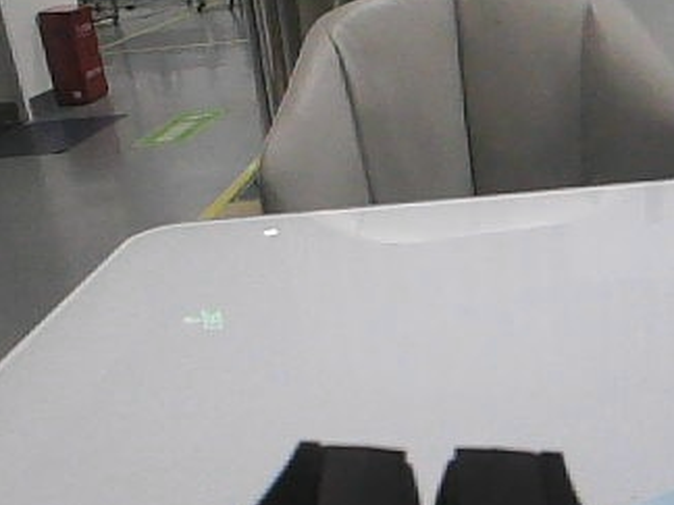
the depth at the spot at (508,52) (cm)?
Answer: About 113.4 centimeters.
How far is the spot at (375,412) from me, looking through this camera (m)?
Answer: That's 0.552 meters.
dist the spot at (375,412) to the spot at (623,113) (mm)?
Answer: My estimate is 633 millimeters.
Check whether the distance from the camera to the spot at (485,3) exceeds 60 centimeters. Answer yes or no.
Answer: Yes.
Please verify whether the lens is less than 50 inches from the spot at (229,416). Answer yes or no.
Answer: Yes.
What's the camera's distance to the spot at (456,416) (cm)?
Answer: Looks like 53.3 centimeters.
